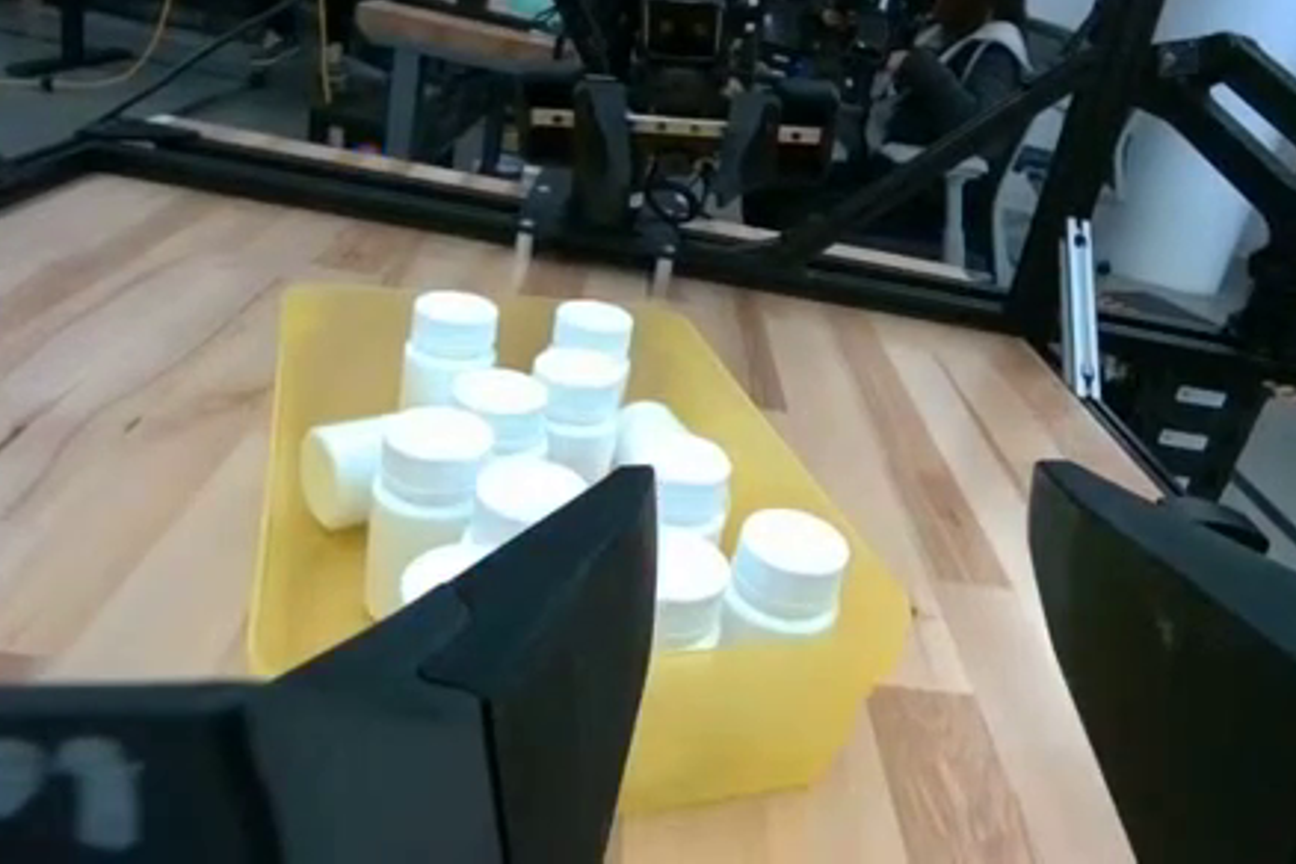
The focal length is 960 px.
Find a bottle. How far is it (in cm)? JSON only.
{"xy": [791, 554], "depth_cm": 30.0}
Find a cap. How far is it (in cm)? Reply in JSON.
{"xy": [454, 318], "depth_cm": 41.0}
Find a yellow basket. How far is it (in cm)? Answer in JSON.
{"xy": [750, 705], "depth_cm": 27.5}
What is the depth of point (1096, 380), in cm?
71.2
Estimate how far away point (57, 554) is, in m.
0.329
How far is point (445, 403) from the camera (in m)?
0.413
